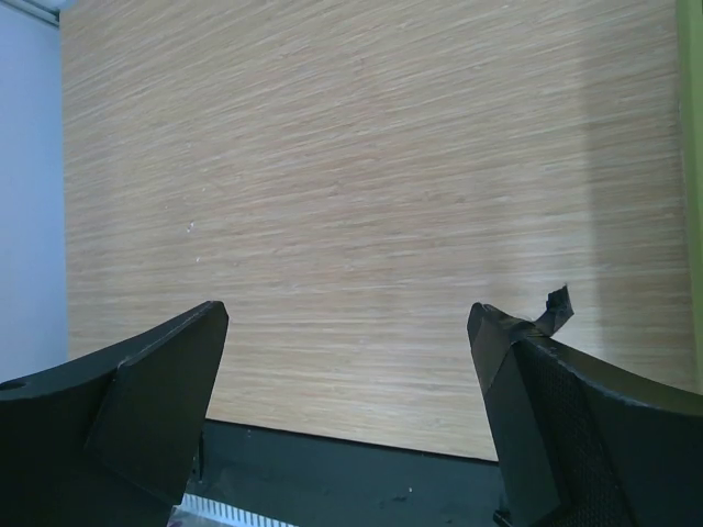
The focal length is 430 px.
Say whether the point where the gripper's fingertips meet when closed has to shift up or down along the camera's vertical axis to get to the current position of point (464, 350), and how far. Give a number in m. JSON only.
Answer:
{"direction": "down", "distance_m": 0.066}

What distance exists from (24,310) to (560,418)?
0.920 metres

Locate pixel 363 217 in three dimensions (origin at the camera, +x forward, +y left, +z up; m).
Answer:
(0.464, -0.011, 0.048)

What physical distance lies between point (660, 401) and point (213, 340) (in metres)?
0.116

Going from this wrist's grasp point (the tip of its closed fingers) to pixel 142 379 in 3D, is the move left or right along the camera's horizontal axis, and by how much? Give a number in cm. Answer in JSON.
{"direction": "left", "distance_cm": 4.2}

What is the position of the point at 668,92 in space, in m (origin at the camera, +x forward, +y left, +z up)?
(0.332, -0.246, 0.133)

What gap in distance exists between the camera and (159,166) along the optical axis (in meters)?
0.633

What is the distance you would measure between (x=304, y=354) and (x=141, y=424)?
414 mm

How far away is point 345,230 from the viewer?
0.475 meters

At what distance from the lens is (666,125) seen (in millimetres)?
332

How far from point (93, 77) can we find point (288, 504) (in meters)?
0.736

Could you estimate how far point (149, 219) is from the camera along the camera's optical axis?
2.109 feet

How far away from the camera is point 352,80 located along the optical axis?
472 mm

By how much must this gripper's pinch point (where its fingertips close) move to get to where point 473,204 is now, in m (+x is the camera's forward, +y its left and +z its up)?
(0.256, -0.117, 0.073)

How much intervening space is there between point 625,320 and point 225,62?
0.548 meters

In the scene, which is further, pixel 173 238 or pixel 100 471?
pixel 173 238

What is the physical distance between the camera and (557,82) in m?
0.371

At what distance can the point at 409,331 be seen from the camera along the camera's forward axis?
0.437m

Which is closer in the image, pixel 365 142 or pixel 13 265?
pixel 365 142

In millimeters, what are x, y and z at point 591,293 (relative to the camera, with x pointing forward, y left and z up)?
(356, -199, -26)

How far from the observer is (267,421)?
52.6 cm

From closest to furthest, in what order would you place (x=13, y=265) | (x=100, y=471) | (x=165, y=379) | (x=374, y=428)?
(x=100, y=471) < (x=165, y=379) < (x=374, y=428) < (x=13, y=265)

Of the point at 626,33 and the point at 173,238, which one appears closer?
the point at 626,33

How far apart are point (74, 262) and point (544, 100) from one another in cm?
76.8

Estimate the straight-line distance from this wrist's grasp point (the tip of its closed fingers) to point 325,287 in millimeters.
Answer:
338

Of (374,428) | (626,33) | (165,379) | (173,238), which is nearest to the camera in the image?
(165,379)

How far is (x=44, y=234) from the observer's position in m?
0.790
